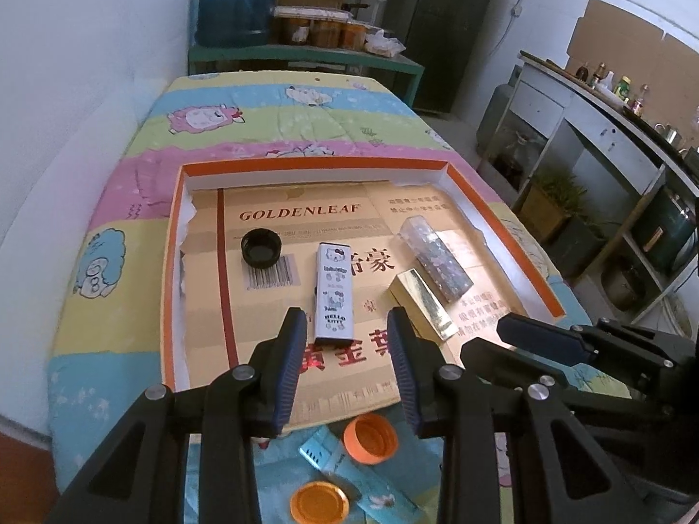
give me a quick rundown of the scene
A shallow orange-rimmed tray lined with printed cardboard sits on a colorful cartoon-print cloth, holding a few small boxes and a round black item. Two orange caps lie on the cloth in front of it, and black gripper parts show at the bottom and right. A green bench and a cluttered counter are in the background.
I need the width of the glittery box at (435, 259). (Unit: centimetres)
2.6
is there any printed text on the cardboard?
Yes, the cardboard has printed text on it.
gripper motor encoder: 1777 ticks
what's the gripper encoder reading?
1777 ticks
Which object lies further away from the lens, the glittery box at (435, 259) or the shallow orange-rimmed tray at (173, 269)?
glittery box
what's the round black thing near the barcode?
A black cap or lid
